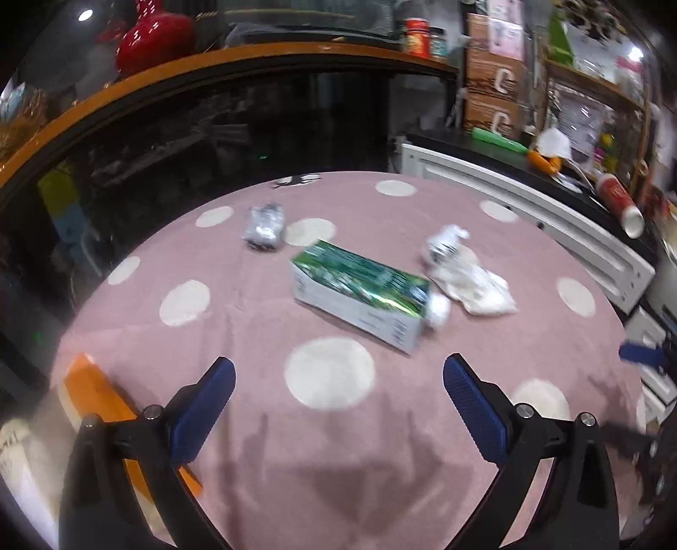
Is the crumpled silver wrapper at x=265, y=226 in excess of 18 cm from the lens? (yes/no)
Yes.
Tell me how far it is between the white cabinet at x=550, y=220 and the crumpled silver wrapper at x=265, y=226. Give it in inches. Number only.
23.9
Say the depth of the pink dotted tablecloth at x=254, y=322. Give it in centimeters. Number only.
23.7
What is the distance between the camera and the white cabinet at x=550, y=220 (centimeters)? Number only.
44.5
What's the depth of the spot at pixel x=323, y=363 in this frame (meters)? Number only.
0.203
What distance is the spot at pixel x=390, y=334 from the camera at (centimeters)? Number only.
19.8
